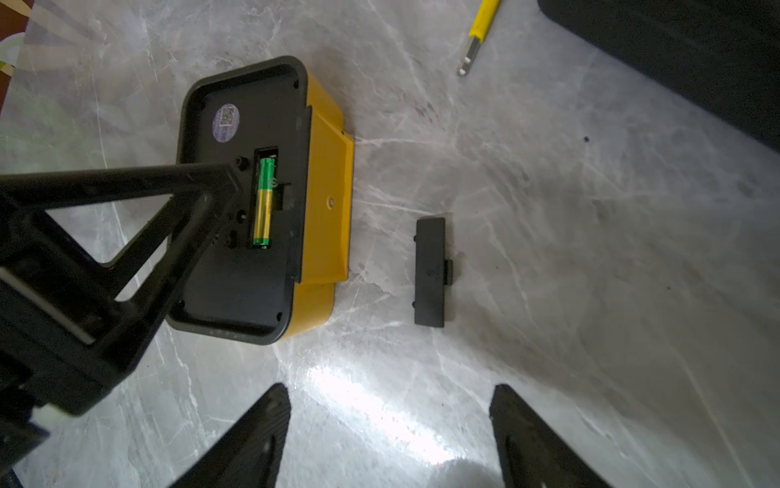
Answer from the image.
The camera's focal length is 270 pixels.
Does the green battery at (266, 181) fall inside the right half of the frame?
No
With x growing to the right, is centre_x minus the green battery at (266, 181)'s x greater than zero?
Yes
